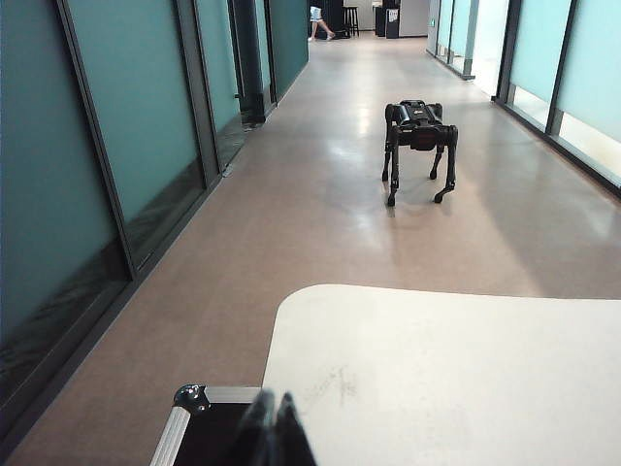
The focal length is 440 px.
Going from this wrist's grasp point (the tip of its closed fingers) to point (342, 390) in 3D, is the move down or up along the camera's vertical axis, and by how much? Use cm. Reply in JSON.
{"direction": "down", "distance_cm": 7.0}

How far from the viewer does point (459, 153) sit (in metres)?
2.92

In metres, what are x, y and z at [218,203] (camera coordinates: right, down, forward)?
(-0.539, -0.167, 2.376)

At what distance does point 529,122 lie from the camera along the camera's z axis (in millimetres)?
3334

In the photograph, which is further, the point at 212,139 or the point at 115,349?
the point at 212,139

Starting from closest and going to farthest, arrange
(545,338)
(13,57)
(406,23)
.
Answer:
(545,338) → (13,57) → (406,23)

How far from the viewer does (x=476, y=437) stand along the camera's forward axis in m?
0.27

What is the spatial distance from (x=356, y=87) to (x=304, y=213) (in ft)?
10.54

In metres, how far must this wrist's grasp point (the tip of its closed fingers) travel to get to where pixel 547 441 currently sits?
0.24

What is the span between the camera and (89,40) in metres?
1.39

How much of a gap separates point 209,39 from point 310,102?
2.02 metres

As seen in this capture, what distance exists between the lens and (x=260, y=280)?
1718 millimetres

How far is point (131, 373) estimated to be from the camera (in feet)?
4.30

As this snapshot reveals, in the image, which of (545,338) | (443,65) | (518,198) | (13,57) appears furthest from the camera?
(443,65)

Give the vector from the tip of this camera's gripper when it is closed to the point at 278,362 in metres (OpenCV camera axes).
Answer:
(-0.020, 0.058, 0.234)

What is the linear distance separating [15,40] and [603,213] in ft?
7.81

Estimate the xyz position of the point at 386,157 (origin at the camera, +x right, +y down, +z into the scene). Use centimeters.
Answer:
(38.7, -43.6, 250.4)

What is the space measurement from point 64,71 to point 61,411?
3.099 ft

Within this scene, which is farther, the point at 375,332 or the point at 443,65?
the point at 443,65

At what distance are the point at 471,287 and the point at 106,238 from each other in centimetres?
130.1

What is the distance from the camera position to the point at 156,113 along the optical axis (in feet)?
6.10

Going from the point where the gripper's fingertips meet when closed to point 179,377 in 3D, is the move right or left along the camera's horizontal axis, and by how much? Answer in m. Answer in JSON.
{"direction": "left", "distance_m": 0.395}

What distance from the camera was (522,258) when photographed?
1788 millimetres

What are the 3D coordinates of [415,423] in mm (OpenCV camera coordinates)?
(62, 120, 281)

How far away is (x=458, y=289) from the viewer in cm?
162.0

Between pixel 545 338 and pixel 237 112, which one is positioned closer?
pixel 545 338

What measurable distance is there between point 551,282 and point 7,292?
172.3cm
